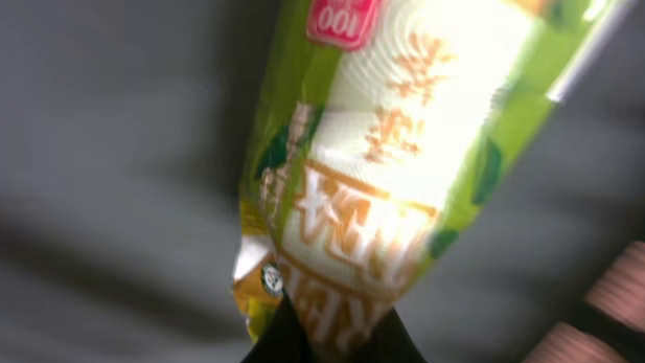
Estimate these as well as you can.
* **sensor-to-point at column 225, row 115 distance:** 4 inches.
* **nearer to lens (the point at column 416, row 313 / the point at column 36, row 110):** The point at column 36, row 110.
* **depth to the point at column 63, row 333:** 5 inches.
